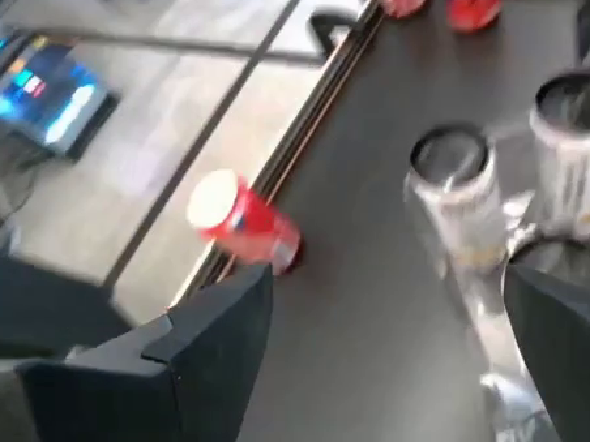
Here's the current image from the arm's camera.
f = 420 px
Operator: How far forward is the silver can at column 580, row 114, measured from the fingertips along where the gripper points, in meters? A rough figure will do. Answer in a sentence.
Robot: In the pointing direction, the distance still to close between the jaws and the silver can at column 580, row 114 is 0.17m.
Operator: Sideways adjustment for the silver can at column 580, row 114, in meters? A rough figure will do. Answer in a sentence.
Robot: To line the gripper up with the silver can at column 580, row 114, it needs to move 0.13m right.
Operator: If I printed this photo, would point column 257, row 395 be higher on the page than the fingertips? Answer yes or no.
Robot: No.
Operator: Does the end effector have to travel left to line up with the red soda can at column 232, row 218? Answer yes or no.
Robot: Yes
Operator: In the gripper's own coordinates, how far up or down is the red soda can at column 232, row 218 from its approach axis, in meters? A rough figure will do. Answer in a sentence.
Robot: The up/down offset of the red soda can at column 232, row 218 from the tool axis, in gripper coordinates, is 0.08m down.
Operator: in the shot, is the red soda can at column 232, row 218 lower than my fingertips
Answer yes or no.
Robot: No.
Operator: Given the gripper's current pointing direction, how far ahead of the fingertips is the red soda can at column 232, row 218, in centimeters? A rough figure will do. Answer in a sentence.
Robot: Measured along the approach axis, the fingertips are short of the red soda can at column 232, row 218 by 26cm.
